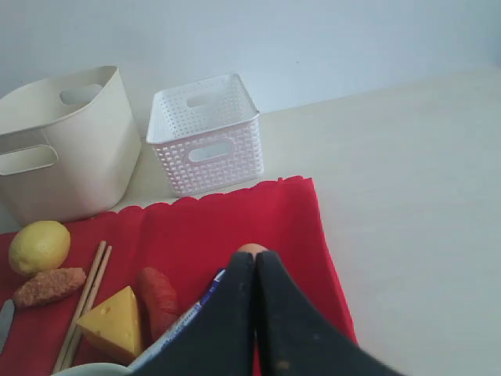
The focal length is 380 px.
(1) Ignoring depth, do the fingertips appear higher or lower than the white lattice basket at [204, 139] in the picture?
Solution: Lower
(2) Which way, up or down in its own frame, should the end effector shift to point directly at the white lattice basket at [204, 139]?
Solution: Down
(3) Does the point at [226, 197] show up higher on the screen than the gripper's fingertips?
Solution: Yes
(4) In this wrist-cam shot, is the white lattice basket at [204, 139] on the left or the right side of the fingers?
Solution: Left
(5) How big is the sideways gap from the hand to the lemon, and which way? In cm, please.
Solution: Left by 21.9 centimeters
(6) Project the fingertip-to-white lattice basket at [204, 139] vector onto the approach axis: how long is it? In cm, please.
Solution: Approx. 35.4 centimeters
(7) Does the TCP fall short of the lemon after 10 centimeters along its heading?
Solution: Yes
